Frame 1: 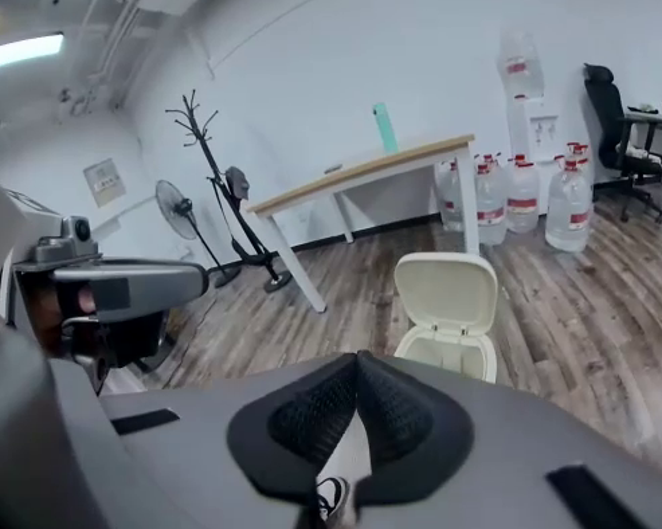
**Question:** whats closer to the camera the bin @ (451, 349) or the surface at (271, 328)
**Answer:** The bin @ (451, 349).

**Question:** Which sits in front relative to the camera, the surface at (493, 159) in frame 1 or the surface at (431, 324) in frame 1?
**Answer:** The surface at (431, 324) in frame 1.

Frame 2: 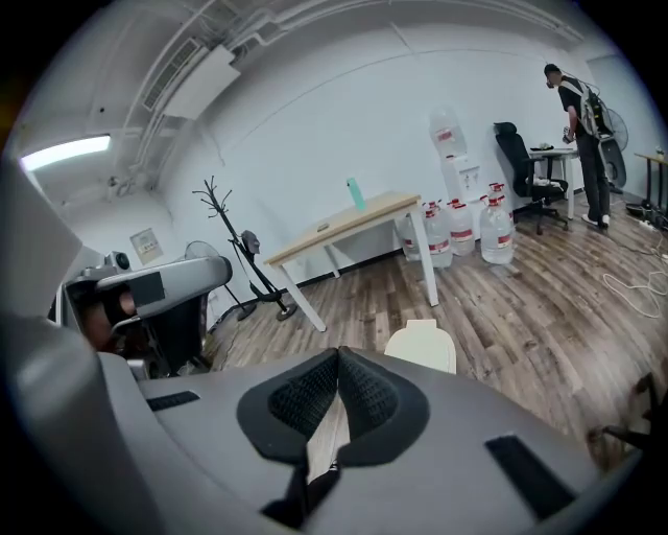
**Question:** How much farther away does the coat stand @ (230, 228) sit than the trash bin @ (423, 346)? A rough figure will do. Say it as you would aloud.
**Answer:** One thousand one hundred seventy-six millimetres.

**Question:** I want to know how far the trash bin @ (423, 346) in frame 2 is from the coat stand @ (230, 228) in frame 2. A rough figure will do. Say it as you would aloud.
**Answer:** Two thousand one hundred nineteen millimetres.

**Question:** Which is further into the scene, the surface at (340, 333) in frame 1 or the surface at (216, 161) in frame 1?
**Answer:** The surface at (216, 161) in frame 1.

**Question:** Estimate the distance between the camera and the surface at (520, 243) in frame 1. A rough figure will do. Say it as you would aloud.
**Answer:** One thousand one hundred thirteen millimetres.

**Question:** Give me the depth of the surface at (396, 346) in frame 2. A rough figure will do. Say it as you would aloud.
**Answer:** Five hundred forty-two millimetres.

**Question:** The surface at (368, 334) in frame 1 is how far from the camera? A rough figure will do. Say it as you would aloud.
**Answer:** One thousand one hundred nineteen millimetres.

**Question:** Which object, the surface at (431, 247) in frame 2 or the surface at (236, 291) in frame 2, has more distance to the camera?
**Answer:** The surface at (236, 291) in frame 2.

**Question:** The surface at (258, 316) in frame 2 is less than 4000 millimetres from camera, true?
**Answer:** Yes.

